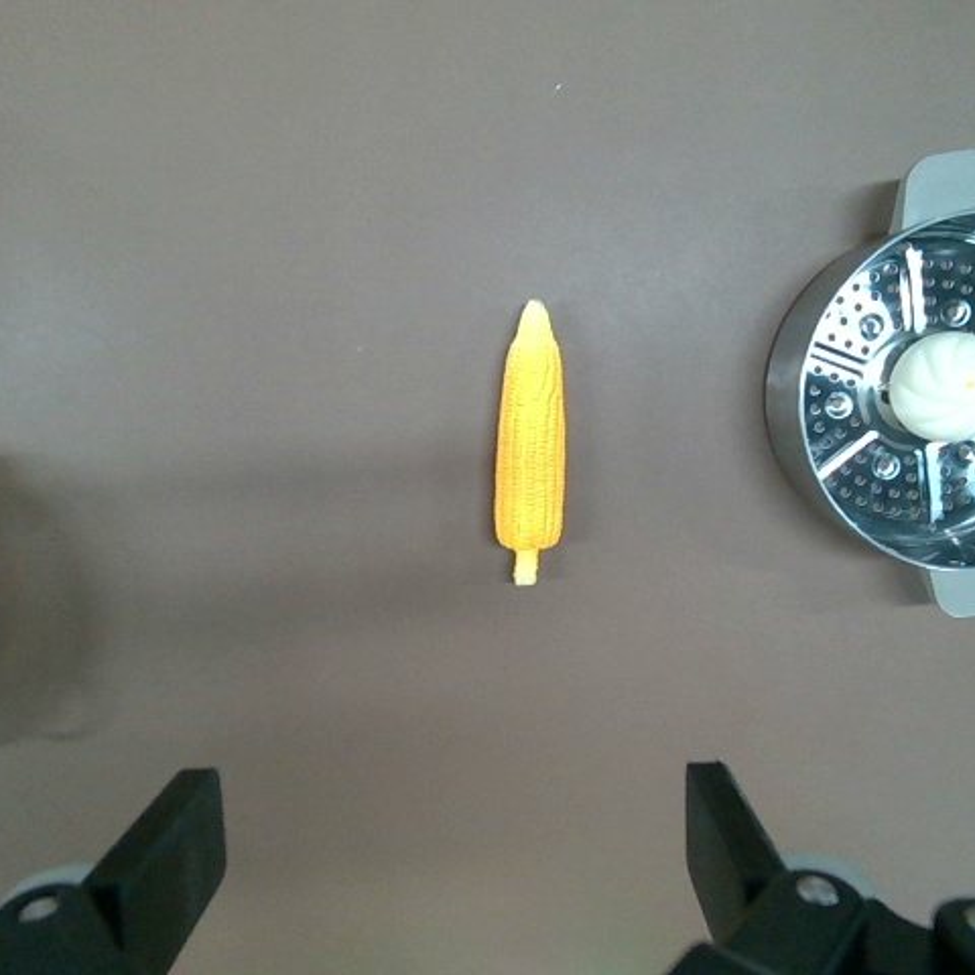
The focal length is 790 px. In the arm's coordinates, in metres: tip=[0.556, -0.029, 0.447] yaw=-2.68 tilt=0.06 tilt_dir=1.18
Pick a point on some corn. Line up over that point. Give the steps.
Corn: pixel (529, 451)
Where the gripper would land: (514, 485)
Error right in the picture: about 0.011 m
Error up in the picture: about 0.024 m
Picture right, in the arm's axes = (cos(yaw), sin(yaw)) = (cos(-2.68), sin(-2.68)) = (-0.895, -0.445)
Picture up, in the arm's axes = (-sin(yaw), cos(yaw)) = (0.445, -0.895)
Move = error right * picture right + error up * picture up = 0.011 * (-0.895, -0.445) + 0.024 * (0.445, -0.895) = (0.001, -0.026) m
New position = tip + move = (0.556, -0.029) + (0.001, -0.026) = (0.557, -0.055) m
Length of the move = sqrt(0.001^2 + (-0.026)^2) = 0.026 m
Lined up before the move (within 0.02 m)? 0.026 >= 0.02, so no
